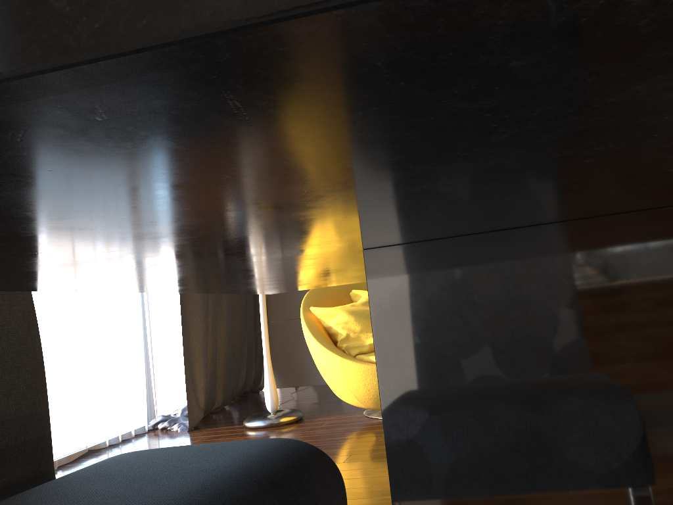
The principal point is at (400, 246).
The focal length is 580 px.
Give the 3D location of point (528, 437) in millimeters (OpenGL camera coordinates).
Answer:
(122, -181, -549)

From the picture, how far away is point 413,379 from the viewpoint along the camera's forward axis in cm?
57

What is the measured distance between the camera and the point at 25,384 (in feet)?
2.90

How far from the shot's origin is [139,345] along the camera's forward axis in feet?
13.7

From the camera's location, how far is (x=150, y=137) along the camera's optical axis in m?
0.19

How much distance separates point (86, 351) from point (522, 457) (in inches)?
148

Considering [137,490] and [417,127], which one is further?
[137,490]

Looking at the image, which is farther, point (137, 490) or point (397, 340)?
point (137, 490)

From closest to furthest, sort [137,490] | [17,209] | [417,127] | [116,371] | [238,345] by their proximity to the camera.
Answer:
[417,127] < [17,209] < [137,490] < [116,371] < [238,345]

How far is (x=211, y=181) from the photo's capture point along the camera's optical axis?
0.84ft

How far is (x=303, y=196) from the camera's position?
312 mm

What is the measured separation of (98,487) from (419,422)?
407 millimetres

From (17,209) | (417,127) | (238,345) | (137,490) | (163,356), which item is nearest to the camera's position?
(417,127)

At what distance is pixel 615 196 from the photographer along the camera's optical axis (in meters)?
0.44

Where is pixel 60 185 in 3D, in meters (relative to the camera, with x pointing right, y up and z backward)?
(-0.14, 0.02, -0.24)

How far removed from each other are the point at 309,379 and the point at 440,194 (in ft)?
19.2

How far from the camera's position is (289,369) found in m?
6.03

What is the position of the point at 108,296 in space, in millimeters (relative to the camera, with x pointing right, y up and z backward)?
(-1990, -338, -3948)

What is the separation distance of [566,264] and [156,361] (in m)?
4.46

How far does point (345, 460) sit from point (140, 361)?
2218 millimetres

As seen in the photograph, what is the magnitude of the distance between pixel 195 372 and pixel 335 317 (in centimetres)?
132

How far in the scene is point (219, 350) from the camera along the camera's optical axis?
4.96 metres
